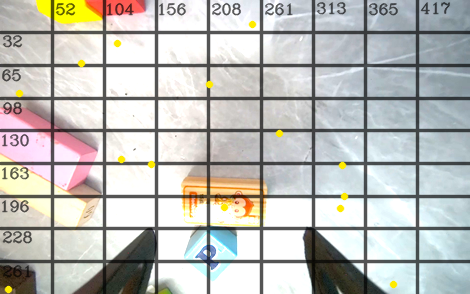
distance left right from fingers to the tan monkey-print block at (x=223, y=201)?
0.3 centimeters to the left

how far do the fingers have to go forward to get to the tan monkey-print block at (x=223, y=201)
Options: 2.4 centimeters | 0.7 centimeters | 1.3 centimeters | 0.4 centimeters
2.4 centimeters

